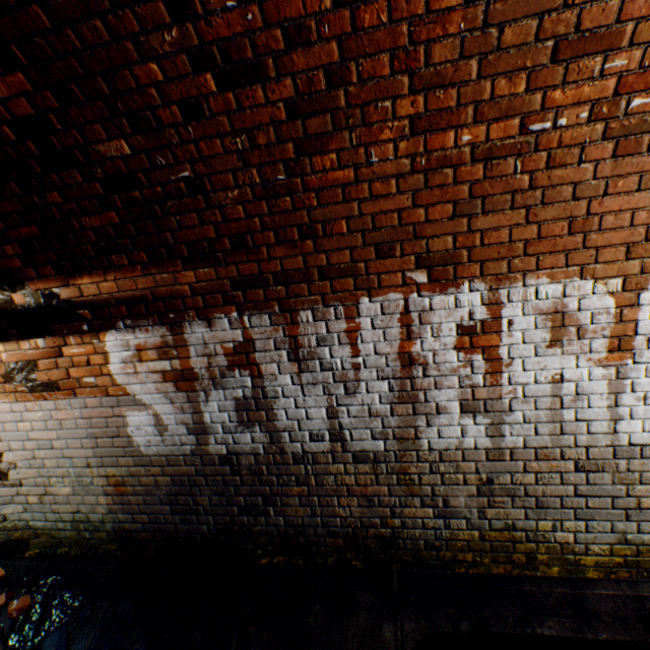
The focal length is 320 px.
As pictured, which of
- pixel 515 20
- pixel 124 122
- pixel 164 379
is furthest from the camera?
pixel 164 379

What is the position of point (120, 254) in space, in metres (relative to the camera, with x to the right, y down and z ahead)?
(-1.44, -0.50, 2.29)

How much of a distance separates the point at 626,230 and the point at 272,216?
204cm

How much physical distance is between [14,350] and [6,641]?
2.47 m

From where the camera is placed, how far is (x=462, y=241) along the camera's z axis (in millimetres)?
1964

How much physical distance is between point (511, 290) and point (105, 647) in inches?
161

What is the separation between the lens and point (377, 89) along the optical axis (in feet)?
5.26

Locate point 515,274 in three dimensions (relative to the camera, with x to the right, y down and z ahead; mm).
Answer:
(1163, -307, 1984)

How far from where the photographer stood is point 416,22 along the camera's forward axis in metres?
1.42

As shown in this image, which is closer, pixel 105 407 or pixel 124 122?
pixel 124 122

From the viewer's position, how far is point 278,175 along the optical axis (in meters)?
1.90

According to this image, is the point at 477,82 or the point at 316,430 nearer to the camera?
the point at 477,82

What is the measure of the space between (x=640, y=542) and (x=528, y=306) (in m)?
1.84

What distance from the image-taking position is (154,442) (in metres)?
2.71

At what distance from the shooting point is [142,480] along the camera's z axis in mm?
2814

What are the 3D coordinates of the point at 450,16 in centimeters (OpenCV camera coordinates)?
(54, -133, 140)

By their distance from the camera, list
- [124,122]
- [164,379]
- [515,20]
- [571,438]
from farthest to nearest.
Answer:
1. [164,379]
2. [571,438]
3. [124,122]
4. [515,20]

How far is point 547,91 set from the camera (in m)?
1.56

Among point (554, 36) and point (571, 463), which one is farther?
point (571, 463)

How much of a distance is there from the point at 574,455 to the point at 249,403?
2292 millimetres

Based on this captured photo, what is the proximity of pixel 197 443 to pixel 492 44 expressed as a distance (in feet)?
10.1

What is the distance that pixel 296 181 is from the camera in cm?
191

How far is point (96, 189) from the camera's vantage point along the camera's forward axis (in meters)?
2.04
